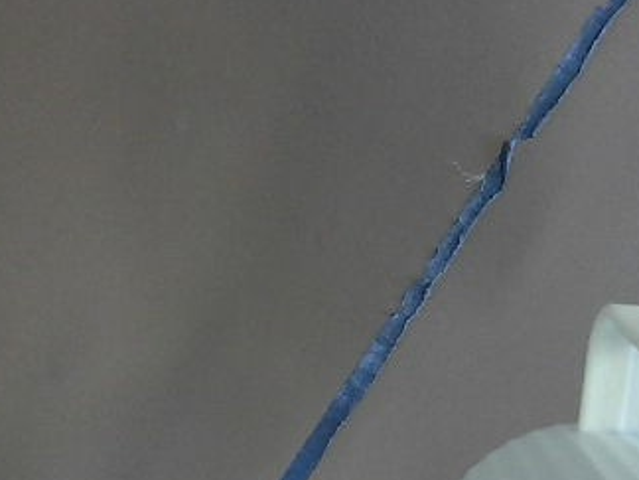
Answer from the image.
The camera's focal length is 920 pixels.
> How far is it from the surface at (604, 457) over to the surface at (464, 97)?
7.8 in.
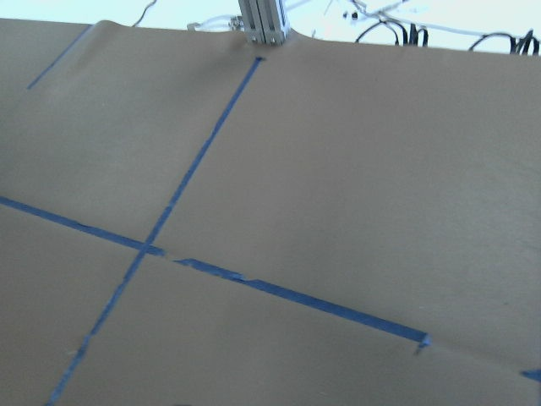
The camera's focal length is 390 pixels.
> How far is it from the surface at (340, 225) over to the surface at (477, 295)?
5.6 in.
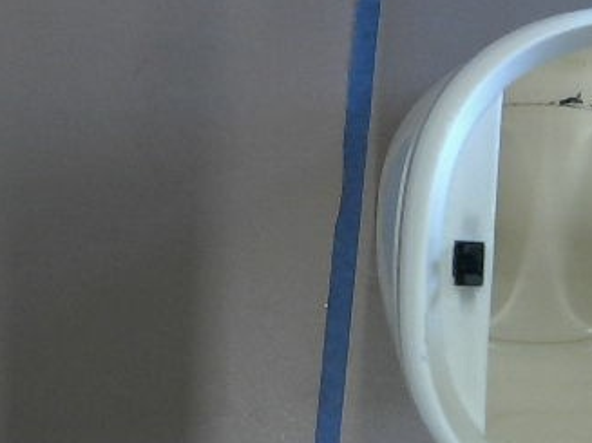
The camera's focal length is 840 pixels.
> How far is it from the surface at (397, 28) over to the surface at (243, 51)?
2.5 in.
